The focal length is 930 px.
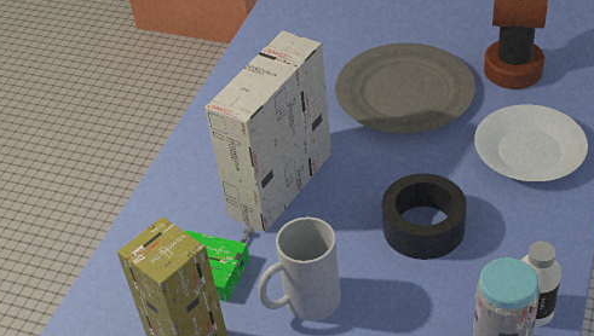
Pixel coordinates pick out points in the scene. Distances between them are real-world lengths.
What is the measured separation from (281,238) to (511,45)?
20.17 inches

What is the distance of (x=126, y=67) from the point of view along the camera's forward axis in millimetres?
2564

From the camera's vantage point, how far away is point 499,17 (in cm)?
134.0

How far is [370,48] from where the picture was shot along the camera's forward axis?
149.8 cm

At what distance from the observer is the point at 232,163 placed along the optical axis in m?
1.190

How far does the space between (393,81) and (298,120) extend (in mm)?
279

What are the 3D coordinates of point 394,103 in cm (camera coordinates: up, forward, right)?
(9.9, 141.5, 15.0)

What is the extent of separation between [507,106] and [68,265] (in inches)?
44.48

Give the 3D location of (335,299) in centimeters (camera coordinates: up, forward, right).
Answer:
(-16.2, 114.5, 4.8)

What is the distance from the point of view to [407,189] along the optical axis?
1234 mm

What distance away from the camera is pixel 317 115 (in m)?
1.273

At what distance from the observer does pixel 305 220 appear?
1.119 meters

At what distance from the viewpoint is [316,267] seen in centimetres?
107.9

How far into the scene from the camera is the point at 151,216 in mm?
1299

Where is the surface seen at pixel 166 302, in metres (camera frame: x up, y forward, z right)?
(-0.141, 0.978, -0.136)

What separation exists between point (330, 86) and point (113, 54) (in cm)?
129.0
